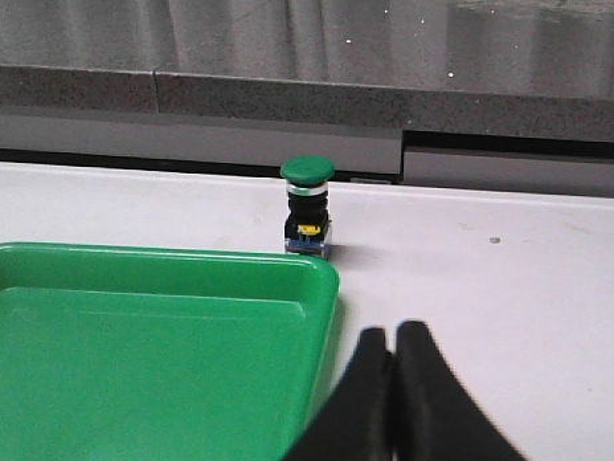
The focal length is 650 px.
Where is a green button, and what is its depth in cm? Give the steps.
Pixel: (303, 171)
Endpoints: (281, 170), (334, 170)
Size in pixels = 334 - 281 = 53 px
True size ≈ 3.7 cm
Depth = focal length × true size / size in pixels = 650 × 3.7 / 53 = 45.4 cm
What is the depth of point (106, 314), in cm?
43.2
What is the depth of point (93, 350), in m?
0.40
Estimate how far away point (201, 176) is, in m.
0.62
